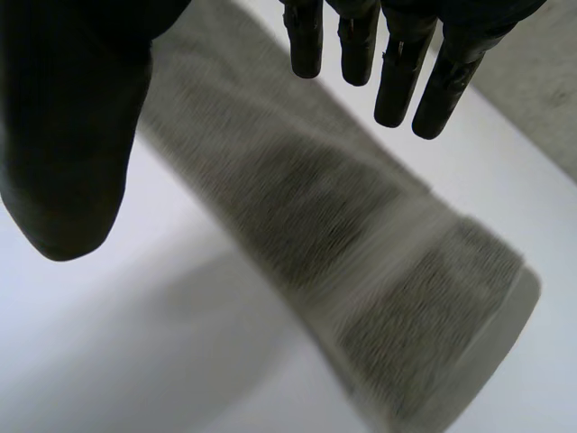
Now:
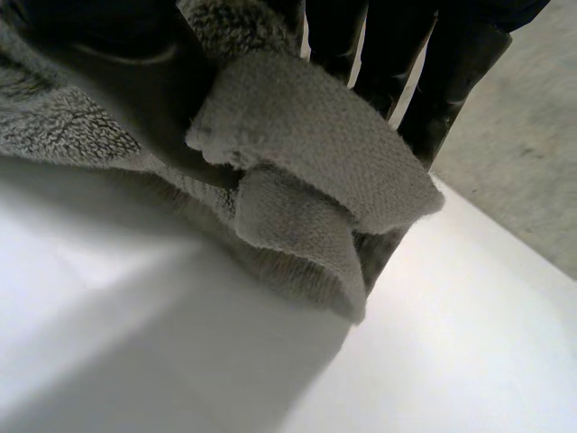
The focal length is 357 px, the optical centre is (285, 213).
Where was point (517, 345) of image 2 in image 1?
out of view
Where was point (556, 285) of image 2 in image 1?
out of view
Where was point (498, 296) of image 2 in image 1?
out of view
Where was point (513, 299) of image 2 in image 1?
out of view
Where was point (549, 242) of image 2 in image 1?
out of view
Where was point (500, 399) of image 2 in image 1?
out of view
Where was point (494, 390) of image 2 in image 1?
out of view
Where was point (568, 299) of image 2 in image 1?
out of view
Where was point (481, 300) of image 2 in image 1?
out of view
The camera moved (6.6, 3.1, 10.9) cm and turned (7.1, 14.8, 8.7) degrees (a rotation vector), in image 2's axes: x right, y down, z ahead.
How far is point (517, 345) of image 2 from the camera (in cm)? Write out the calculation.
In image 1: out of view, so can't triangulate
Depth by eye ≈ 27.9 cm
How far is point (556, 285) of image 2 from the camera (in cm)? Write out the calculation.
In image 1: out of view, so can't triangulate
Depth by eye ≈ 46.0 cm
